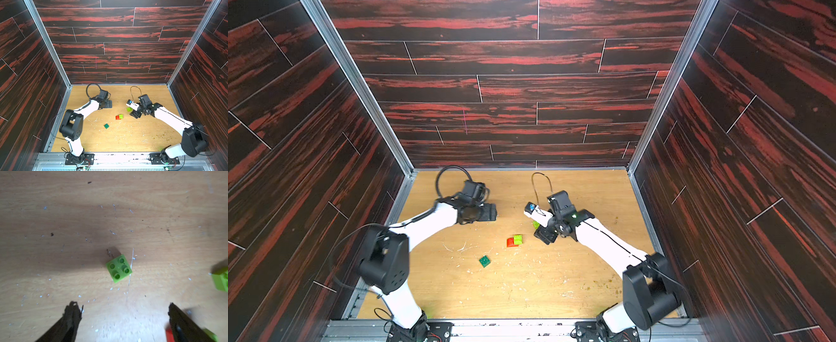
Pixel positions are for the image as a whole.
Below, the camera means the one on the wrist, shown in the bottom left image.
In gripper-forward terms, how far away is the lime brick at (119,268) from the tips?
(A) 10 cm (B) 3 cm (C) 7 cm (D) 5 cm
C
